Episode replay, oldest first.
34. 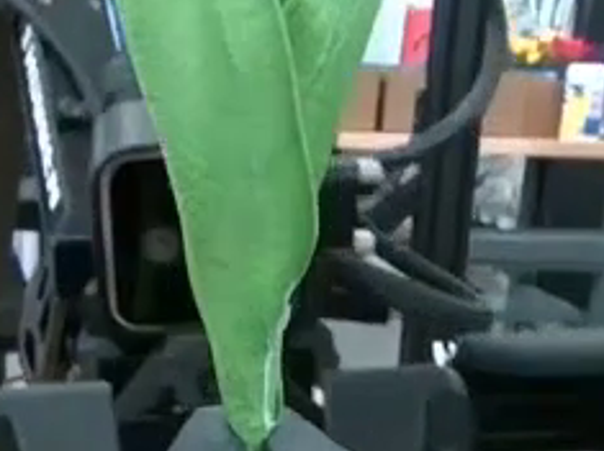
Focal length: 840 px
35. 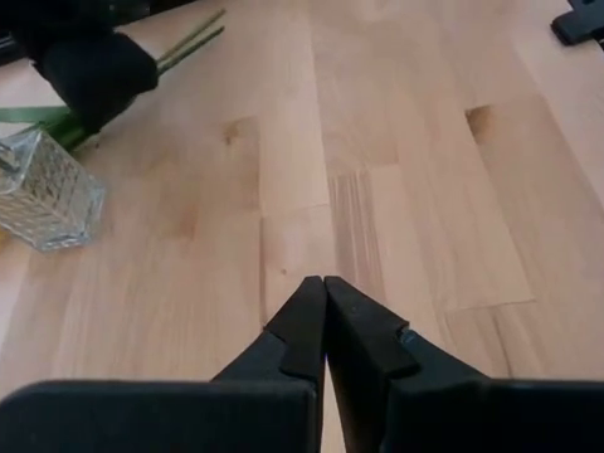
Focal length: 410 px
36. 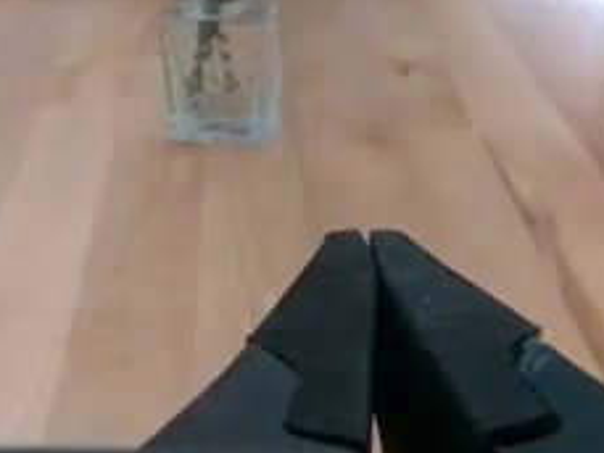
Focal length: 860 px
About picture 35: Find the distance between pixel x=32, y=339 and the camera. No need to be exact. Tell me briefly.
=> Roughly 0.3 m from the viewpoint.
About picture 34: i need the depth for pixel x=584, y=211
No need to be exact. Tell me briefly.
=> Around 3.0 m.
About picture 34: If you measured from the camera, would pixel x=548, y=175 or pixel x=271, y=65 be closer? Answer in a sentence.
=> Pixel x=271, y=65 sits closer.
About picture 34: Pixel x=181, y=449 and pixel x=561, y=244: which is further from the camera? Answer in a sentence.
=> Pixel x=561, y=244 is farther.
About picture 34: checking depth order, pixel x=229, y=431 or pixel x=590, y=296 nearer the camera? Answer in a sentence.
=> Pixel x=229, y=431 is in front.
